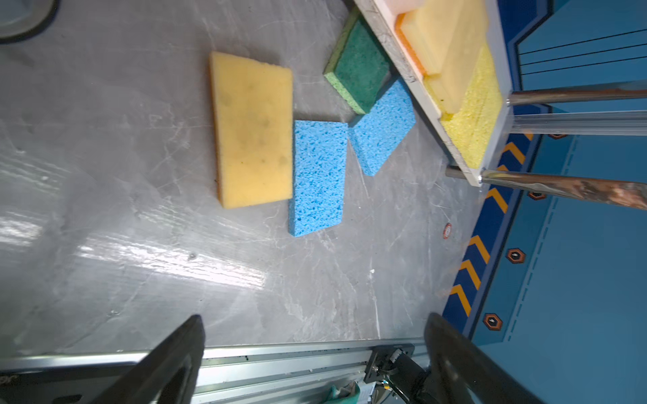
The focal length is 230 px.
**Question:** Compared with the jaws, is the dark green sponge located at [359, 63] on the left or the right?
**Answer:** Right!

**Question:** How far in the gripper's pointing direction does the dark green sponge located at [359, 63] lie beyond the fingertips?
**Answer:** Close to 23.0 centimetres.

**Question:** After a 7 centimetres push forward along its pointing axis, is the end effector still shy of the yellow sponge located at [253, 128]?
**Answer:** yes

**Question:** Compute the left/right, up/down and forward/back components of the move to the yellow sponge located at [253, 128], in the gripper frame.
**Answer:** You'd move 5.1 centimetres left, 5.0 centimetres up and 14.2 centimetres forward.

